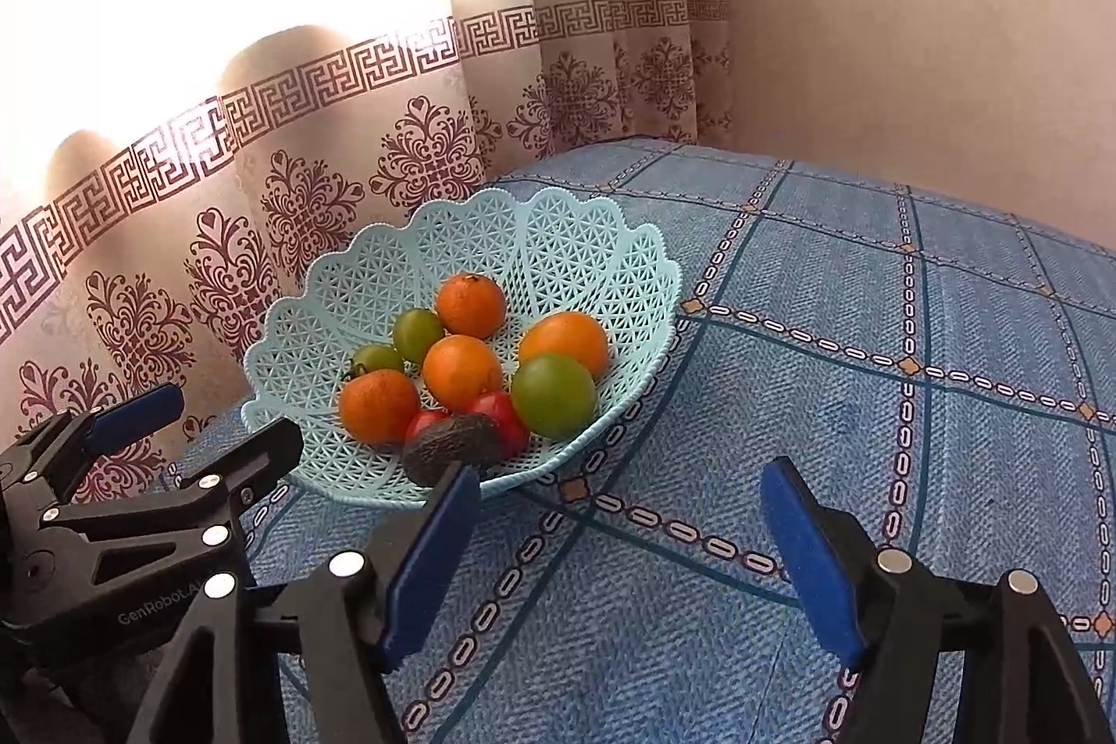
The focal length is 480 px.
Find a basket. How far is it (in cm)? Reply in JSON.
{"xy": [557, 252], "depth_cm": 28.7}
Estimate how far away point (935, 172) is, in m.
0.908
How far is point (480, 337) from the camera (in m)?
0.256
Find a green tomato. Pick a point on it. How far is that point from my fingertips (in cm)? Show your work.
Where the fingertips would meet: pixel (625, 472), depth: about 12.9 cm
Green tomato: pixel (553, 390), depth: about 18.4 cm
Forward = object depth - fingertip depth = 18.4 - 12.9 = 5.5 cm
Right of the fingertips: about -2.7 cm
Down from the fingertips: about -1.7 cm
Distance = sqrt(forward^2 + right^2 + down^2) = sqrt(5.5^2 + (-2.7)^2 + (-1.7)^2) = 6.4 cm
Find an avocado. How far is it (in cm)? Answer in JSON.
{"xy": [470, 439], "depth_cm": 16.0}
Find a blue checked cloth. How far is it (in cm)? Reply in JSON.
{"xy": [1000, 390], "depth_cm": 20.4}
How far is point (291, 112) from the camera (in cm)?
32.5
